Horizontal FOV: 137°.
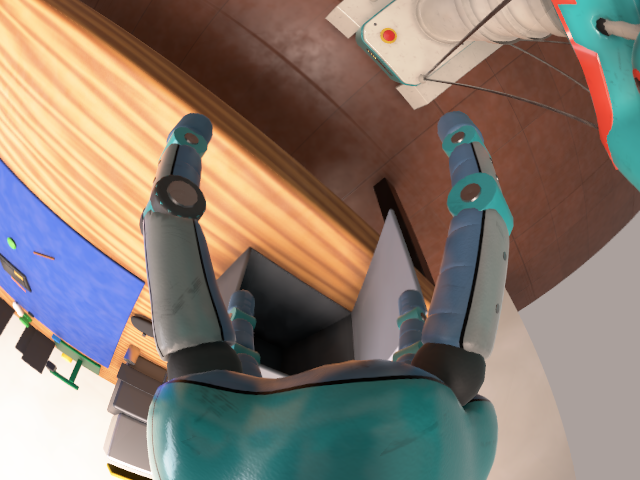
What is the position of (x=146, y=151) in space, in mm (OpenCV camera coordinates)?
(-240, -122, 303)

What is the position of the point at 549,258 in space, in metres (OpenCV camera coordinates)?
(1.603, 0.129, 1.385)

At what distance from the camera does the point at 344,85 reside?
2.836ft

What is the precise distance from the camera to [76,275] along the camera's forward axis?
1.532ft

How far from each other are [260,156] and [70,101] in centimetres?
32.7

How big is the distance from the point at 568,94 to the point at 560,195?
59.0cm

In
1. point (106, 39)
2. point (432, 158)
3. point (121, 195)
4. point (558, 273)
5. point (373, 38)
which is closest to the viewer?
point (106, 39)

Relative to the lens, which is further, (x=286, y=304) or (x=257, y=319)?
(x=257, y=319)

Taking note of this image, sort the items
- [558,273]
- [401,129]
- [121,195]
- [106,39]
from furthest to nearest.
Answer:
[558,273] > [401,129] > [121,195] > [106,39]

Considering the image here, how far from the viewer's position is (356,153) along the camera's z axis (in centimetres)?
103.5

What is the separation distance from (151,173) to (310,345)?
0.438 meters

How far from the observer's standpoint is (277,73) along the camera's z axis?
837 mm

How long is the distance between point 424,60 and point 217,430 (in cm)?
84.2

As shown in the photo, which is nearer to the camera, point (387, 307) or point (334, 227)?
point (387, 307)

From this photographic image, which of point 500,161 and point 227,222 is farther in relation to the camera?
point 500,161

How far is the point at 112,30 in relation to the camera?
22.4 centimetres

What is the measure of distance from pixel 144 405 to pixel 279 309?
655 millimetres

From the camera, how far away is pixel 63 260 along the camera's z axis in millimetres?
437

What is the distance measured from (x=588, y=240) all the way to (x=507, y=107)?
1.396 m

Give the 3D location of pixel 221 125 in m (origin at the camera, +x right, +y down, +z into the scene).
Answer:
(-0.124, -0.144, 0.301)

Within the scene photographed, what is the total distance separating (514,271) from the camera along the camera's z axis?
1456 mm

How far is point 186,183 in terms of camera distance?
0.208 feet

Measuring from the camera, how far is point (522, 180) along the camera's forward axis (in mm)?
1056
